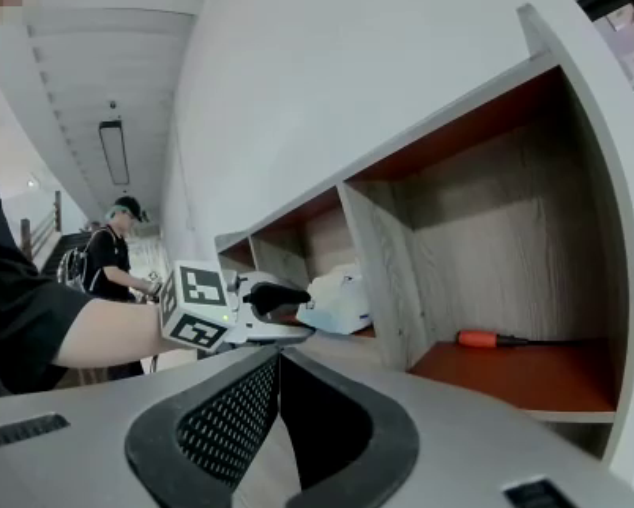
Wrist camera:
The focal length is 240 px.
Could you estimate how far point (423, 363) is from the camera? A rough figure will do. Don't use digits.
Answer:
Thirty-two centimetres
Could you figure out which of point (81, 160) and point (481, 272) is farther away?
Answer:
Point (81, 160)
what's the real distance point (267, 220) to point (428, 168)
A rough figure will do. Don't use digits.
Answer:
Thirty-one centimetres
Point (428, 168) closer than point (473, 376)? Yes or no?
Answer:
No
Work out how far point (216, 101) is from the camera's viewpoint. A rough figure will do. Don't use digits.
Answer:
Ninety centimetres
